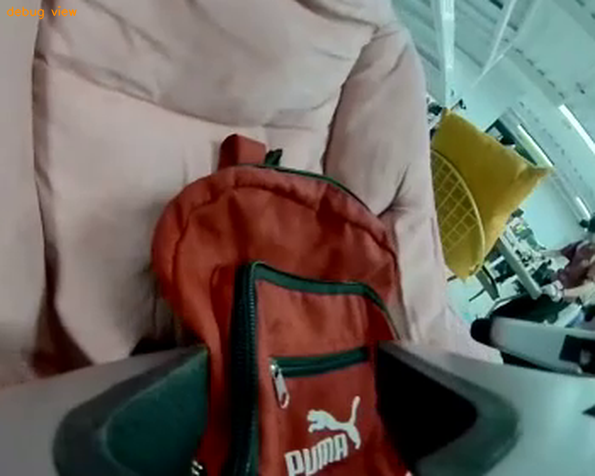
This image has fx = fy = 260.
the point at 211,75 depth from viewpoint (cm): 18.2
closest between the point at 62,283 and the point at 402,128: point at 62,283
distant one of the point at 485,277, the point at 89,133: point at 485,277
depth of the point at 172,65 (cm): 15.7
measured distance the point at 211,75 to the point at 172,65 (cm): 3.5
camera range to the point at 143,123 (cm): 17.2
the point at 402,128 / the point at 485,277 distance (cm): 217.8
